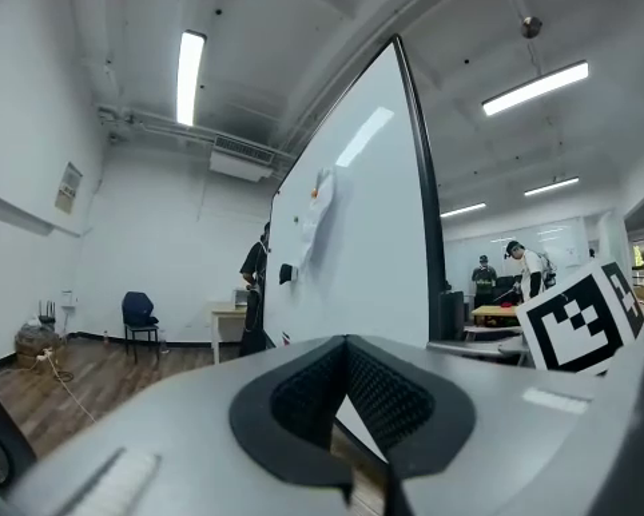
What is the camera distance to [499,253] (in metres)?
4.06

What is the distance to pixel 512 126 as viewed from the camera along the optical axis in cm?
203.6

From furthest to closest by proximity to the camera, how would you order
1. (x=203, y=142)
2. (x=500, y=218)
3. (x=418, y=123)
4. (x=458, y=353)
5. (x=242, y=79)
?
(x=500, y=218) > (x=203, y=142) > (x=242, y=79) > (x=418, y=123) > (x=458, y=353)

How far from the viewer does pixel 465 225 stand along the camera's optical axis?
482.9 centimetres

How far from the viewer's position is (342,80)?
1811mm

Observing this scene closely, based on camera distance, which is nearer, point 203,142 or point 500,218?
point 203,142

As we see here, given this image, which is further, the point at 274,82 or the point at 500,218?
the point at 500,218

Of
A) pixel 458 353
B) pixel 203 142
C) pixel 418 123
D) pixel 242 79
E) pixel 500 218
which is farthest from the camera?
pixel 500 218

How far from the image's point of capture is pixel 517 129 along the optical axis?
6.718 feet

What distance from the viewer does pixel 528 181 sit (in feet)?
11.03

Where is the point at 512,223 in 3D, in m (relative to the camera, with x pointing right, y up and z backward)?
(4.871, 0.786, -3.801)

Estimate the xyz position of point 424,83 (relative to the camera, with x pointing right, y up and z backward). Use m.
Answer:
(1.244, 2.215, -1.802)

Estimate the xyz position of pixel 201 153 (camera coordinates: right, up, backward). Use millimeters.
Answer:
(-2118, 1731, -2974)

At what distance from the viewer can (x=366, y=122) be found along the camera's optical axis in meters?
0.37

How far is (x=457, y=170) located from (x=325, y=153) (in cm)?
455.1

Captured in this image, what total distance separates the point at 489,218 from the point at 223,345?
6.66m

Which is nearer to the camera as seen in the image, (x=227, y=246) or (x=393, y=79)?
(x=393, y=79)

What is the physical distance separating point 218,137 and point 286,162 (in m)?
1.17

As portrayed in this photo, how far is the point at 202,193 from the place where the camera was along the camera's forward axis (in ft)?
9.93

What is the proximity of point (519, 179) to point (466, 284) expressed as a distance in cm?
313.1

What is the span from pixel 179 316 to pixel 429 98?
478.5cm

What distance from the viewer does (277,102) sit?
7.268ft

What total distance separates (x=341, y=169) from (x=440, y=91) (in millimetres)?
2834
